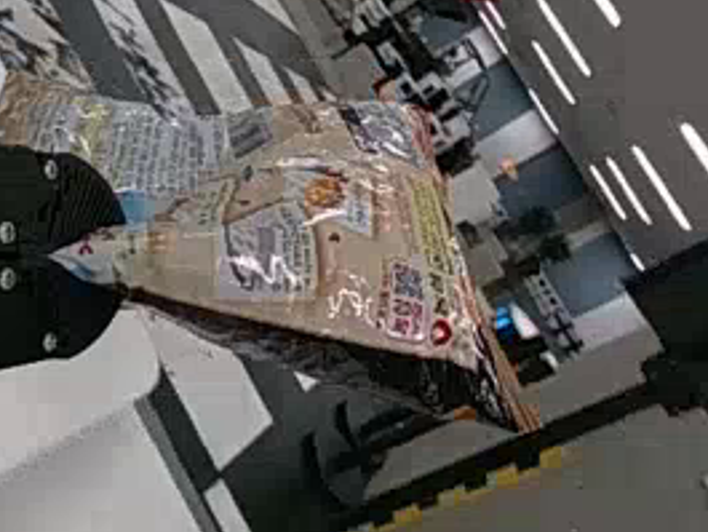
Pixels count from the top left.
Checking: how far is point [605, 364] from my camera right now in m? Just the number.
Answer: 2.42
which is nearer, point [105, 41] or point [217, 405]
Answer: point [217, 405]
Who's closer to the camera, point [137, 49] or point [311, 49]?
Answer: point [137, 49]
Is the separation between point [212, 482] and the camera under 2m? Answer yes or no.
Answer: yes
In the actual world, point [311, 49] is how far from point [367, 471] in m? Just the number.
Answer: 5.19
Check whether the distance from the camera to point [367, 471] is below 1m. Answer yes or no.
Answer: no
